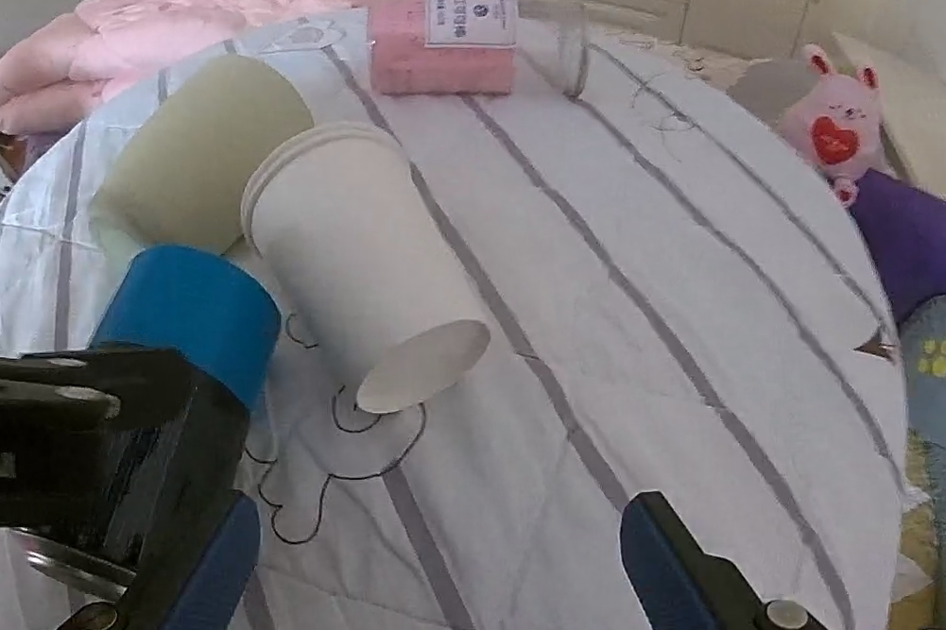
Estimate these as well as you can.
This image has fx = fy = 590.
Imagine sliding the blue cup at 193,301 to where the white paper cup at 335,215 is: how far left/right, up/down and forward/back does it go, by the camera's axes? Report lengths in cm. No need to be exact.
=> Right: 4 centimetres, up: 3 centimetres, forward: 2 centimetres.
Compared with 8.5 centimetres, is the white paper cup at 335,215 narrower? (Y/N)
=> Y.
